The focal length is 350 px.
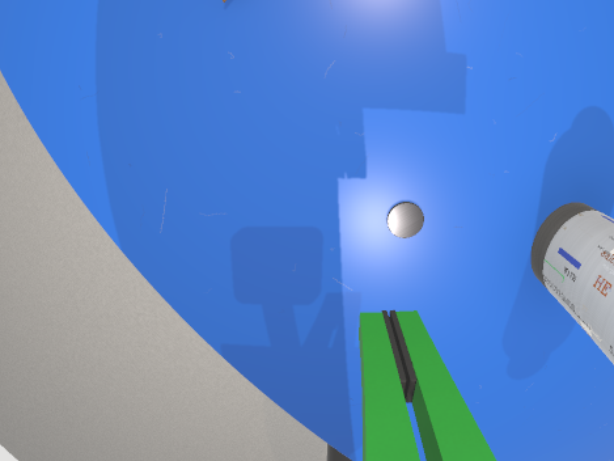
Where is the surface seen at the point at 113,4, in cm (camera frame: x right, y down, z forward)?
(-10.3, -11.6, 13.8)

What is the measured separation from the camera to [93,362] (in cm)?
139.0

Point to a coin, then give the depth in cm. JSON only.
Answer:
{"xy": [405, 219], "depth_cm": 16.7}

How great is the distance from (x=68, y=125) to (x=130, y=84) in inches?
1.93

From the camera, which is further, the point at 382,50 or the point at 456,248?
the point at 456,248

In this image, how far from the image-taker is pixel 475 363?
201 millimetres

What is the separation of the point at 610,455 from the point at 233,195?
522mm

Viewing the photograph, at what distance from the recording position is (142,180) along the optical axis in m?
0.172

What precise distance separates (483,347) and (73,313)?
1603mm

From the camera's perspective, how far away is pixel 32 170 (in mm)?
1058

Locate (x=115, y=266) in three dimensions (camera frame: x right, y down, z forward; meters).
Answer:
(-0.707, 0.136, 1.169)

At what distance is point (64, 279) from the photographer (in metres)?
1.223

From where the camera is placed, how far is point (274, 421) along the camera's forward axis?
140.3cm

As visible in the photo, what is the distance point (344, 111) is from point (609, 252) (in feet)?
0.446

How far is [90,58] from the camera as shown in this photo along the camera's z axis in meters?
0.149

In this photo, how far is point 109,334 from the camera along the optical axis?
4.277 feet
